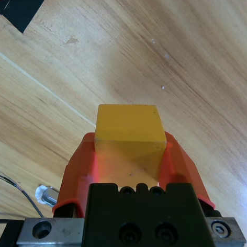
[INFO] the yellow cube seen at (x=130, y=134) depth value: 12 centimetres
[INFO] the spot at (x=144, y=172) depth estimate: 13 centimetres
[INFO] depth of the black tape seen at (x=25, y=10): 17 centimetres
[INFO] lens-to-spot at (x=42, y=30) distance: 17 centimetres
[INFO] the spot at (x=99, y=124) range from camera: 13 centimetres
[INFO] point-to-point distance the yellow cube seen at (x=130, y=134)–the black tape seen at (x=25, y=10): 14 centimetres
